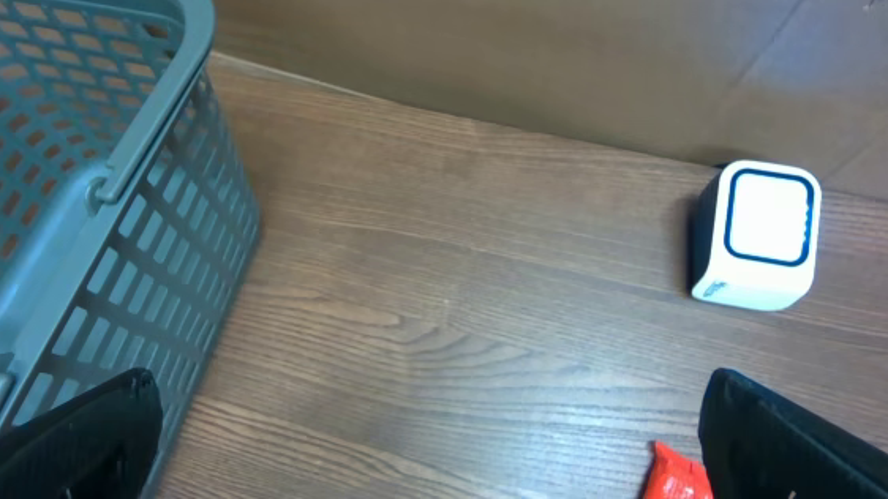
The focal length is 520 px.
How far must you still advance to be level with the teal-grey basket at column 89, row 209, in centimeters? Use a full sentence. To be level with the teal-grey basket at column 89, row 209, the gripper must still advance 17.9 centimeters.
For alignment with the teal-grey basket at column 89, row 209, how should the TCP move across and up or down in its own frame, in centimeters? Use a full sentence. The in-plane displacement from the gripper axis to the teal-grey basket at column 89, row 209 amounts to 18.1 centimeters to the left and 4.6 centimeters down.
